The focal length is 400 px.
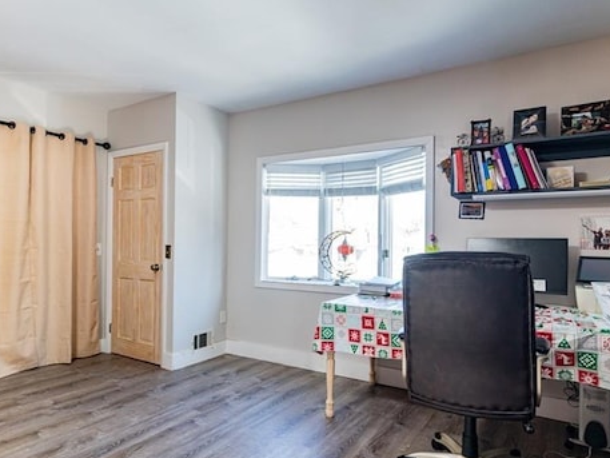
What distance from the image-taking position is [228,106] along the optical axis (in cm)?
398

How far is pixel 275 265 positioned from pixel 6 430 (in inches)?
96.8

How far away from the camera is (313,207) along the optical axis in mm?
4164

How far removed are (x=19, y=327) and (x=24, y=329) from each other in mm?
44

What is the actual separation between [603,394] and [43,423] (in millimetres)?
3302

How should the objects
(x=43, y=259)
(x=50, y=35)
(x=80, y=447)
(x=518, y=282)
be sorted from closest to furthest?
(x=518, y=282) → (x=80, y=447) → (x=50, y=35) → (x=43, y=259)

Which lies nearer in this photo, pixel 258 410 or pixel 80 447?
pixel 80 447

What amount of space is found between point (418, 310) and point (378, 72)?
2.09 metres

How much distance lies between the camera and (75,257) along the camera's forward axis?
12.6ft

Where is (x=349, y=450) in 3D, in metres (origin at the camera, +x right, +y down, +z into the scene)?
(0.24, 1.24, 2.18)

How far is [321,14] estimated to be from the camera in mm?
2337

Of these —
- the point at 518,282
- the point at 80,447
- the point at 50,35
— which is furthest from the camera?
the point at 50,35

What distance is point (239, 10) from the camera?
230cm

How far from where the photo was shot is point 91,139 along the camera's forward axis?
12.9 ft

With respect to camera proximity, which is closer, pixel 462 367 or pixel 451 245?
pixel 462 367

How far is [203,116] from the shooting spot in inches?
155

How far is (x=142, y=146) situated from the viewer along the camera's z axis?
153 inches

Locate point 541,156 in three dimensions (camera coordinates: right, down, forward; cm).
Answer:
(159, -48, 268)

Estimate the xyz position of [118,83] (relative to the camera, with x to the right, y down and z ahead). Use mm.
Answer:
(-1597, -1238, 3415)

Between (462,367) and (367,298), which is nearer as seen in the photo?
(462,367)

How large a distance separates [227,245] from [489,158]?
8.62 feet

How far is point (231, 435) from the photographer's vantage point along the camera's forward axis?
2.33 metres

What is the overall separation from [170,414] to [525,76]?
11.0 feet
